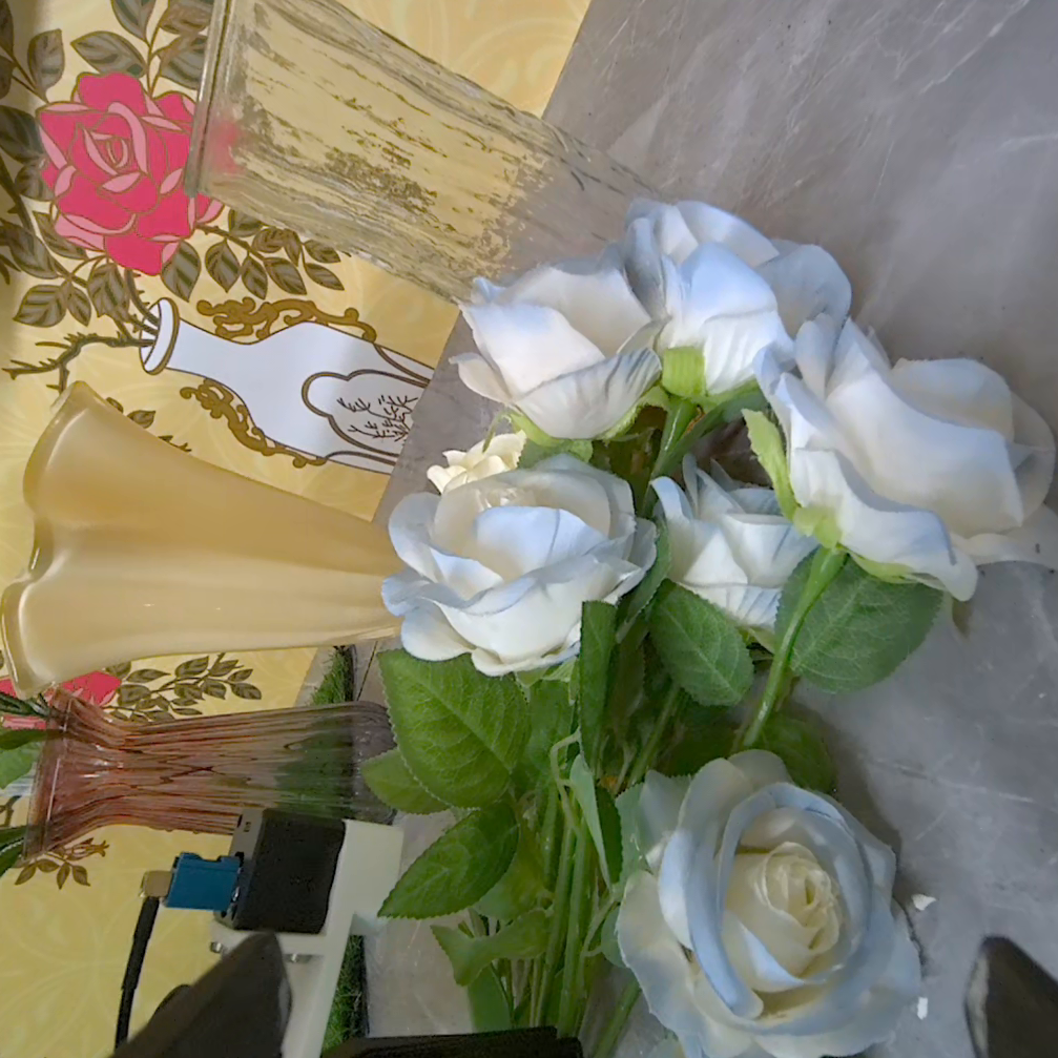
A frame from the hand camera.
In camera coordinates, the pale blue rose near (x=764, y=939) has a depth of 18.4 cm.
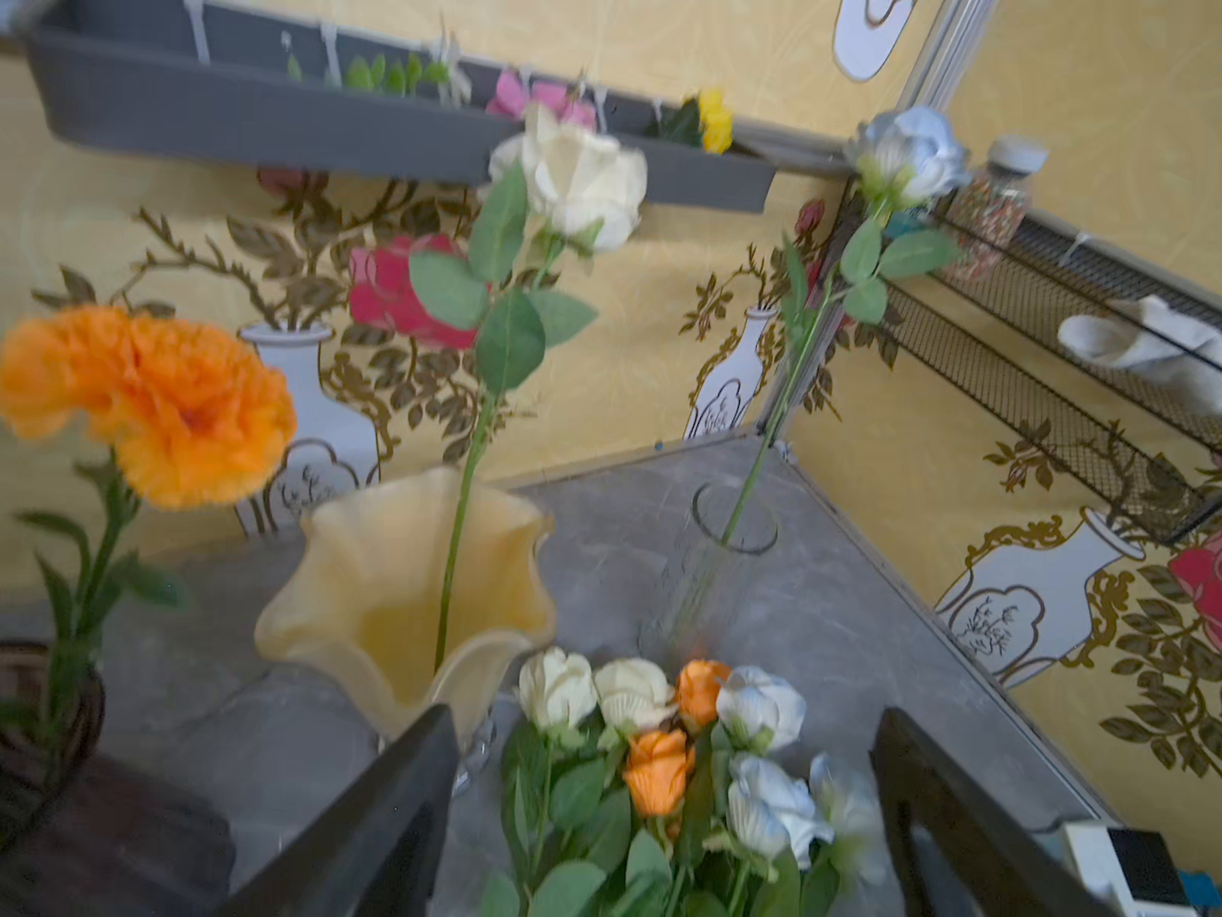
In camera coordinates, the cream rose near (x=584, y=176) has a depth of 26.2 cm.
